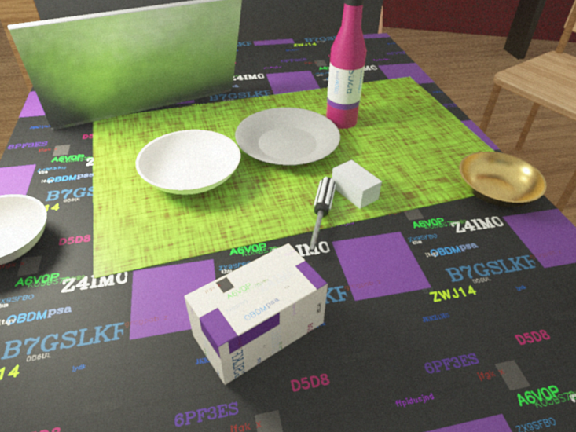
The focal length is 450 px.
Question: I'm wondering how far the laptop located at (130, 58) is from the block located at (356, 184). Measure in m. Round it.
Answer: 0.44

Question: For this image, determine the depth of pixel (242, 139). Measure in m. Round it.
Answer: 0.78

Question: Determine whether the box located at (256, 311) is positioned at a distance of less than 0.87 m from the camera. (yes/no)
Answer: yes

